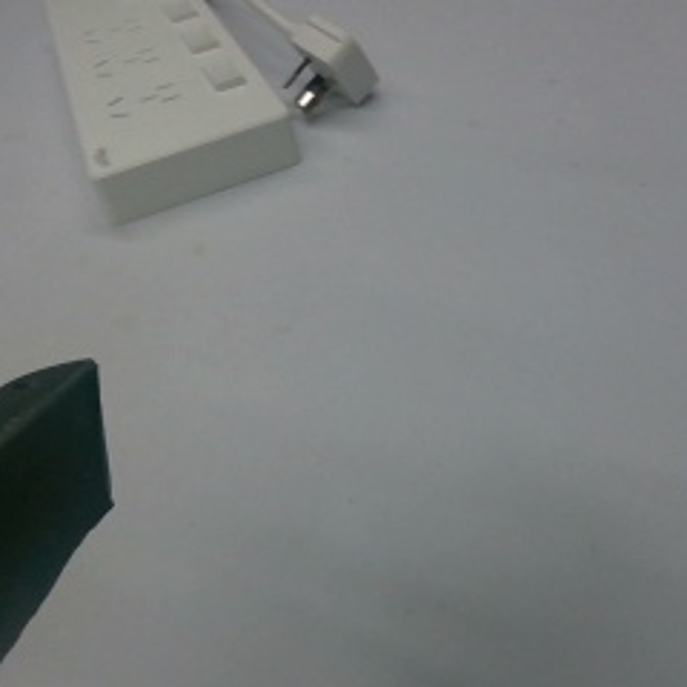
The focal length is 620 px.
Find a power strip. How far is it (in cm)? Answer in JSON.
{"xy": [181, 118], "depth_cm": 26.2}
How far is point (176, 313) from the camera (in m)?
0.223
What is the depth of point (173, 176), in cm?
25.4
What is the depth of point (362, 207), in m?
0.251
